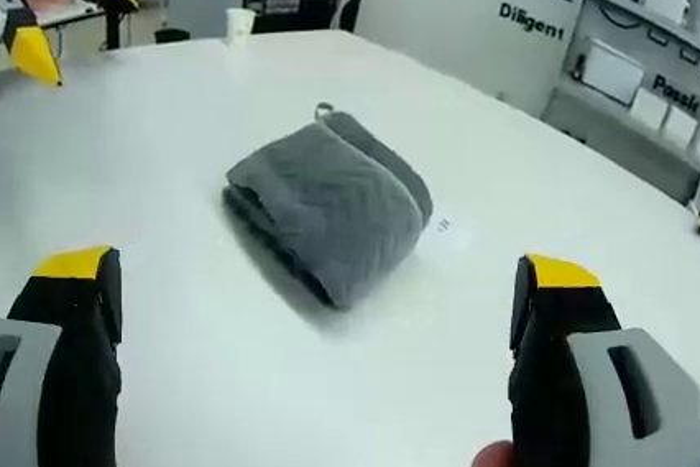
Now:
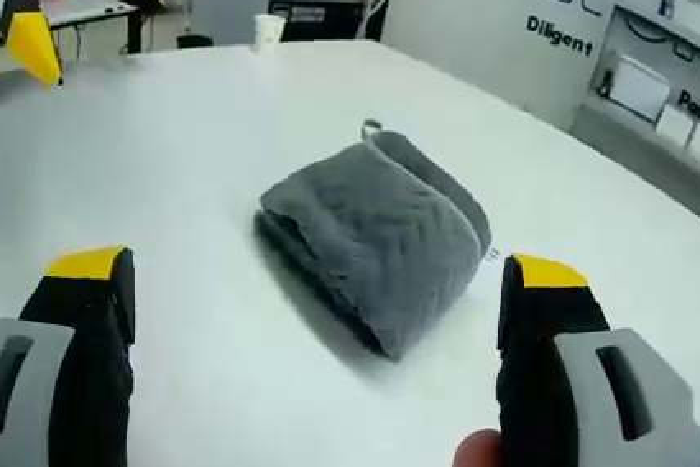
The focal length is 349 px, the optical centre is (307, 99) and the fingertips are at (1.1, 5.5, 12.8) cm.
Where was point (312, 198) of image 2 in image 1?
[269, 171]
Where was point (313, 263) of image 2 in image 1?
[272, 228]
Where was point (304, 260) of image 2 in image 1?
[265, 225]
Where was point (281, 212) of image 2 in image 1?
[244, 185]
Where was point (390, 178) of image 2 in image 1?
[336, 152]
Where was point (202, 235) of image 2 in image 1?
[177, 210]
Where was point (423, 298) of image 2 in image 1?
[365, 254]
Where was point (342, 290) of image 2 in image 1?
[296, 249]
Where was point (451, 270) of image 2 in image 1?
[391, 232]
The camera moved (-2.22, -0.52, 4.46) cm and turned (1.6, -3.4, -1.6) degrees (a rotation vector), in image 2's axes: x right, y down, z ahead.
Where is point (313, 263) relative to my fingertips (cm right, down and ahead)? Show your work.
Match in image 1: (272, 228)
Lens distortion: too large to triangulate
Depth by eye ≈ 25.1 cm
Right of the camera ≈ 0.4 cm
Down from the camera ≈ 12.9 cm
From the fingertips = (right, down, depth) − fingertips = (0.4, 12.9, 25.1) − (1.1, 5.5, 12.8) = (-0.7, 7.4, 12.3) cm
Between the fingers? no
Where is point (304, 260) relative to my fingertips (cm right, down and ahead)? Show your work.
Match in image 1: (265, 225)
Lens distortion: too large to triangulate
Depth by eye ≈ 26.0 cm
Right of the camera ≈ -0.2 cm
Down from the camera ≈ 13.0 cm
From the fingertips = (right, down, depth) − fingertips = (-0.2, 13.0, 26.0) − (1.1, 5.5, 12.8) = (-1.3, 7.5, 13.2) cm
Between the fingers? no
